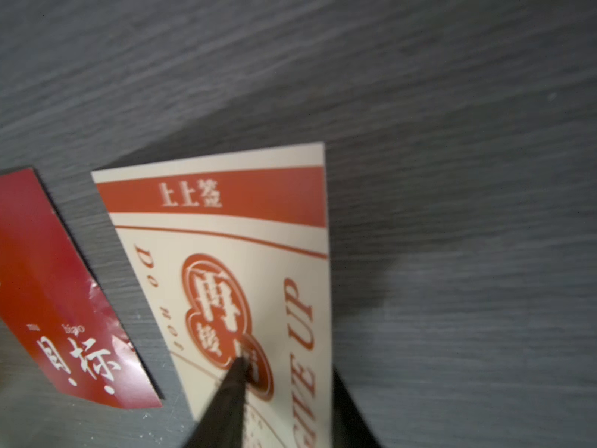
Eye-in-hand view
Q: Estimate the camera's range to pixel (102, 395). Reply in plain English.
A: Close to 16.3 cm.
Q: Not the pixel distance, the real one: how far is pixel (463, 205) from pixel (363, 426)? Reply in plain English.
A: Somewhere around 6.3 cm.
Q: What distance separates pixel (525, 211) from the camera? Reply in plain English.
A: Pixel (525, 211) sits about 7.4 cm away.
Q: dist pixel (107, 375) to pixel (560, 107)? Reply in plain English.
A: Somewhere around 23.4 cm.
Q: Is pixel (363, 426) less than 4.2 cm out from the lens? Reply YES or NO.
A: NO
Q: Tell me the distance between the camera and pixel (463, 205). Reply in plain English.
A: 7.7 cm, roughly.
Q: Along the viewing direction, how far away is pixel (274, 92)? Reply in plain English.
A: It's roughly 7.4 cm from the lens.
Q: What's the depth to pixel (560, 107)? Reply in plain English.
A: The camera is 6.4 cm from pixel (560, 107).
